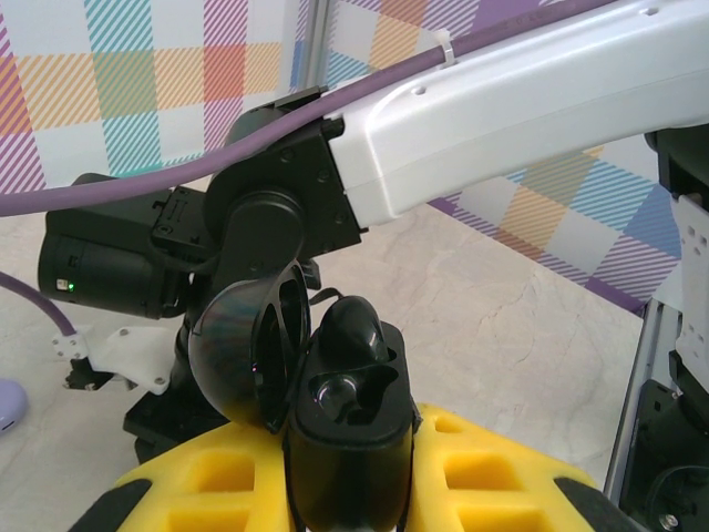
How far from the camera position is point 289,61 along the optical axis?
847 millimetres

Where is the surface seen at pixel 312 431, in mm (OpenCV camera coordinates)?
(-5, 24, 63)

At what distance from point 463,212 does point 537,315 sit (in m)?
0.29

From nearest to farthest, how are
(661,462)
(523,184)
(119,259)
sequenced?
(119,259)
(661,462)
(523,184)

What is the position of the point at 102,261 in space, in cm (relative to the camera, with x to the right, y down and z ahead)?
(-12.2, -0.3, 21.5)

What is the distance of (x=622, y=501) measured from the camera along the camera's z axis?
0.39 meters

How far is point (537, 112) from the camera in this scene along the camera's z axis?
0.18m

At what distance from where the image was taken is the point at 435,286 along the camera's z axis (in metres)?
0.59

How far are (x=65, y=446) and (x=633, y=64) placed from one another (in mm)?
433

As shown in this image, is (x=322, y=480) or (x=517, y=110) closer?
(x=322, y=480)

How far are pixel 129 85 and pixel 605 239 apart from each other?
2.501 ft

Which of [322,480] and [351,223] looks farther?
[351,223]

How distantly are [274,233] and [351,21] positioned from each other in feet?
2.53

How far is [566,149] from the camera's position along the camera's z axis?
19.5cm

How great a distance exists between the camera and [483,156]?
0.19m

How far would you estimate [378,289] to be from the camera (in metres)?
0.56

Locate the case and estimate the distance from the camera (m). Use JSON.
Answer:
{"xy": [346, 421], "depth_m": 0.070}

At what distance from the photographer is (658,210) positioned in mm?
638
